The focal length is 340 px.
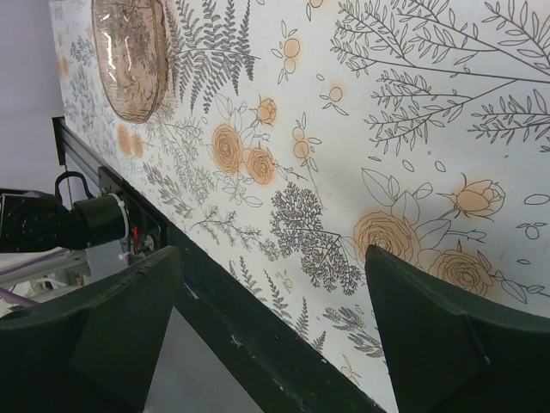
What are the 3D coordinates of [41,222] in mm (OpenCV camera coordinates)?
(-256, 13, 366)

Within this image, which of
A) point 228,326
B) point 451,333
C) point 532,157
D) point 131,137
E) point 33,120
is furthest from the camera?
point 33,120

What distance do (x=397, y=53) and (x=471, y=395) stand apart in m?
0.145

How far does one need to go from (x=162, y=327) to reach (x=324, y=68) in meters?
0.156

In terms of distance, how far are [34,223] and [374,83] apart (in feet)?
1.221

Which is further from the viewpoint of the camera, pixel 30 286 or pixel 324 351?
pixel 30 286

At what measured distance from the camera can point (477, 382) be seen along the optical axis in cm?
6.7

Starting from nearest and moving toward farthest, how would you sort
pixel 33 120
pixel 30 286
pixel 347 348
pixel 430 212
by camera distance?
pixel 430 212
pixel 347 348
pixel 33 120
pixel 30 286

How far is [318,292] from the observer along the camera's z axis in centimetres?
23.6

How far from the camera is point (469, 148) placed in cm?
14.7

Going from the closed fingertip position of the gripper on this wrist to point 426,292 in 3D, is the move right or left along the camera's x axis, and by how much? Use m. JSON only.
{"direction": "right", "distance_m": 0.042}

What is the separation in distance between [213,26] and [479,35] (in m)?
0.185

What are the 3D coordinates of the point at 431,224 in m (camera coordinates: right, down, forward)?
(0.078, 0.007, 0.167)

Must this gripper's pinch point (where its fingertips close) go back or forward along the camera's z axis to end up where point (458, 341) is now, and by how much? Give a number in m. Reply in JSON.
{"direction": "back", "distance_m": 0.076}

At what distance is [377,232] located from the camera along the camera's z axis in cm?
19.0

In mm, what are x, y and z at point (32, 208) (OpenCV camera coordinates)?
(-263, -2, 361)

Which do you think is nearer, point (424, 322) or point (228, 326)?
point (424, 322)

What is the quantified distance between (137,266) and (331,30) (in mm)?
155

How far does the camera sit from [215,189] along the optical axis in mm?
299

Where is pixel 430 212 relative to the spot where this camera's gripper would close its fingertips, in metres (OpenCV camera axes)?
(0.078, -0.018, 0.017)

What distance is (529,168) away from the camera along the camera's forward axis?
13.3cm

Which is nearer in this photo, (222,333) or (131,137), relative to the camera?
(222,333)

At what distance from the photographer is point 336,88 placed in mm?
188

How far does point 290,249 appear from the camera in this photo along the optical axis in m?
0.247

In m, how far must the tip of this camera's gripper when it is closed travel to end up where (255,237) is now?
0.124

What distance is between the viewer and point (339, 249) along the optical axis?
0.214 m

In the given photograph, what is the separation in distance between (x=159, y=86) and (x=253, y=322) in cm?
23.0
